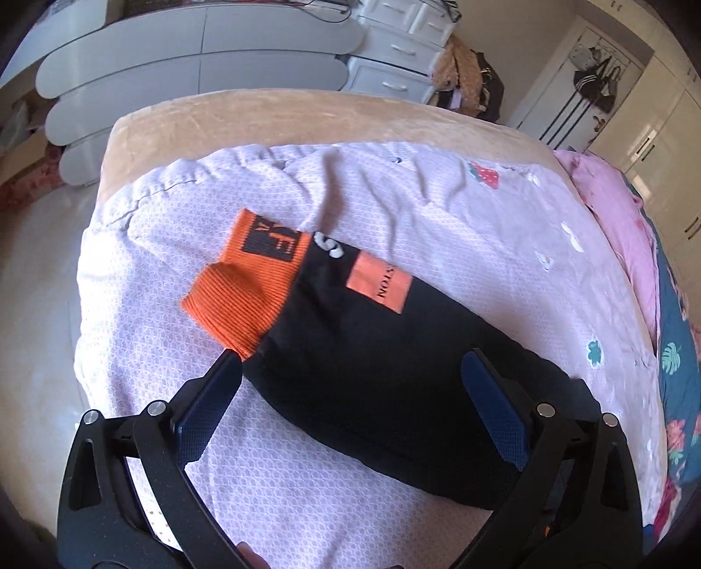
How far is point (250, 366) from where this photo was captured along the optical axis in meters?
0.128

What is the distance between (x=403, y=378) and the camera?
0.153m

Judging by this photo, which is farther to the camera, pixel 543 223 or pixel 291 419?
pixel 543 223

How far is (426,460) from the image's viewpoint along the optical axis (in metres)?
0.128

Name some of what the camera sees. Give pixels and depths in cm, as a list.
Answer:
- small black garment [386,372]: 15.2 cm
- lilac blanket [394,197]: 24.1 cm

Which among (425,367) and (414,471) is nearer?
(414,471)

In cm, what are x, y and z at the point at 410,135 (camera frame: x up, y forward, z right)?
(20.6, 34.0, 8.7)

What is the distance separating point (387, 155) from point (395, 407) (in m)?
0.244

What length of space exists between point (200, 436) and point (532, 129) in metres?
3.576

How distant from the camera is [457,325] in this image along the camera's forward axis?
18.5 centimetres

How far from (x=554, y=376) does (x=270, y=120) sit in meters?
0.406

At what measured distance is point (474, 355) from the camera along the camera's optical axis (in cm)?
9.8

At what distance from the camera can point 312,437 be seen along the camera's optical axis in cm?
12.3

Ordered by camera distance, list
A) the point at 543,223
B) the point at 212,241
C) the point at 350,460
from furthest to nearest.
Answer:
the point at 543,223 → the point at 212,241 → the point at 350,460

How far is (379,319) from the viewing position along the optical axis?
169mm

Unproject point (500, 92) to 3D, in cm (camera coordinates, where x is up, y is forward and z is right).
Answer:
(143.8, 146.3, 116.2)

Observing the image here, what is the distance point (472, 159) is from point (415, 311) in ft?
1.016

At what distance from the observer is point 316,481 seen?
0.364ft
